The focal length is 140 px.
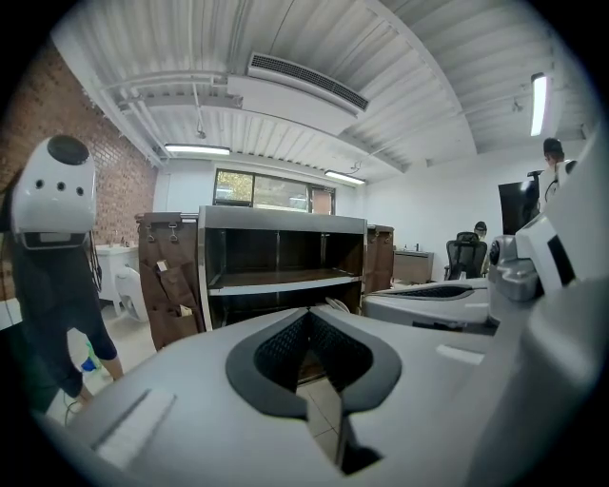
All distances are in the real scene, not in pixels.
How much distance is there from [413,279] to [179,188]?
5.45 m

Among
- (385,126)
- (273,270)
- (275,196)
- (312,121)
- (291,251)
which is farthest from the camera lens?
(275,196)

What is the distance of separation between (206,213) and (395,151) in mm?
3667

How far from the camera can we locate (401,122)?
1705mm

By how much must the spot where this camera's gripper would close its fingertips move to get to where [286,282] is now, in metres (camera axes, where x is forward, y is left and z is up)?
(0.511, 0.091, -0.139)

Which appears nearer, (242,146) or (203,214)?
(203,214)

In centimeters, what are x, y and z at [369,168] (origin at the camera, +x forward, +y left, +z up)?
(343.8, -171.4, 190.1)

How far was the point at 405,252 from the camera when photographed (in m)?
2.81

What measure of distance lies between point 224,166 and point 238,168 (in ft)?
1.13

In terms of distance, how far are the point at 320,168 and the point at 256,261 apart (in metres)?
3.67

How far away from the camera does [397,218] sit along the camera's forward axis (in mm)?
3348

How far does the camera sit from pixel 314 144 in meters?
2.65

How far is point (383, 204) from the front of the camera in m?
3.70

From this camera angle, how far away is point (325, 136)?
2.10 m

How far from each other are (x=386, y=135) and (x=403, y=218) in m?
2.00

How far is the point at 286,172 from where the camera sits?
3611mm

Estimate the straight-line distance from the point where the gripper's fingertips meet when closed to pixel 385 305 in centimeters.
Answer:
5.3

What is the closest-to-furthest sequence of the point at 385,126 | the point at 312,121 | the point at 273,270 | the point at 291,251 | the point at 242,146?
the point at 273,270, the point at 291,251, the point at 312,121, the point at 385,126, the point at 242,146

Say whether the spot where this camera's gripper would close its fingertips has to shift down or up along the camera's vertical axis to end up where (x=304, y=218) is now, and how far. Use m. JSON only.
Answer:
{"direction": "up", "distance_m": 0.142}

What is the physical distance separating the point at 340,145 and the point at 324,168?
1.20m

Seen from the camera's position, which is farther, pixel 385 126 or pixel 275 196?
pixel 275 196

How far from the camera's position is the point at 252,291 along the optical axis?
544 millimetres

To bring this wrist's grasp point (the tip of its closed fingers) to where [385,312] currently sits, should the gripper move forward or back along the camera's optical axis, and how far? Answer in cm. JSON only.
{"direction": "back", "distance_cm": 2.5}

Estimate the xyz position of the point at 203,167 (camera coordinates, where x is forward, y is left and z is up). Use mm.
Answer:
(2677, 2335, 1643)

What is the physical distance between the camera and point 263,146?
105.94 inches

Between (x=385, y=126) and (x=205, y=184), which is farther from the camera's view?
(x=205, y=184)

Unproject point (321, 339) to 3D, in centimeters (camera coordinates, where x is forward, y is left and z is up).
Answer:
(9.1, -1.1, -7.1)
